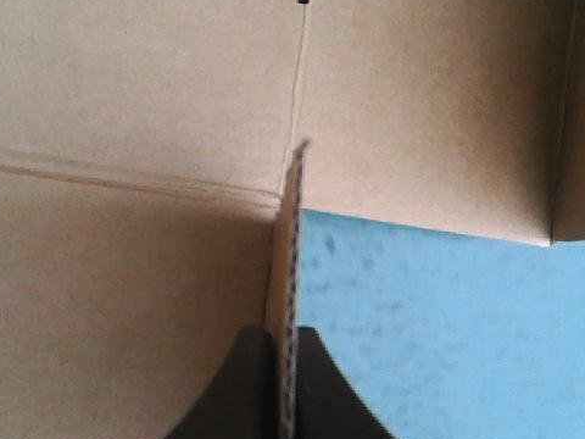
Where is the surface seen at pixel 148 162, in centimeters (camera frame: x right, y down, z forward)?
(-4.3, -1.7, 17.8)

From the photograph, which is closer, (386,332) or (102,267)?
(102,267)

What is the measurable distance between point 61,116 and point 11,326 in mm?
60

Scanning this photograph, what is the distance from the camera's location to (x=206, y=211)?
0.18 metres

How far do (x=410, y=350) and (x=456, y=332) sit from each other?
0.065 ft

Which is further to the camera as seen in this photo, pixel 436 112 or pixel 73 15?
pixel 436 112

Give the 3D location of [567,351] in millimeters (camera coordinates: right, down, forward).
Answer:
(107, 51, 241)

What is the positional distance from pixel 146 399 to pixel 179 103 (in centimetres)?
8.9

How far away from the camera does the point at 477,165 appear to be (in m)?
0.22

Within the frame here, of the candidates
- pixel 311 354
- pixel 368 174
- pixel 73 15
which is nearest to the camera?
pixel 311 354

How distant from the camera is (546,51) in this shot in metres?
0.23

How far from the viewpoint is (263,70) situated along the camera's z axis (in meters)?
0.19

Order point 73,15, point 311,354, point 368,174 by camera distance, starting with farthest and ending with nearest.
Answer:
point 368,174 → point 73,15 → point 311,354

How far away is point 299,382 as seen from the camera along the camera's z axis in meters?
0.10

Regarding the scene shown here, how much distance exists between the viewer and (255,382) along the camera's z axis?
9.4 centimetres

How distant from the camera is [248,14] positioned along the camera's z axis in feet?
0.61

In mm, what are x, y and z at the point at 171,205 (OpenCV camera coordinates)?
(-37, -4, 180)

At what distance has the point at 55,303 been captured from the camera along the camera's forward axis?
0.17 metres

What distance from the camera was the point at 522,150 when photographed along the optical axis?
22.7 centimetres

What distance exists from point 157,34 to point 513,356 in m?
0.17

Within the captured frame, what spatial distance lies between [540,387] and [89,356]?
170 mm

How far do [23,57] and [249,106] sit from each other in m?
0.07
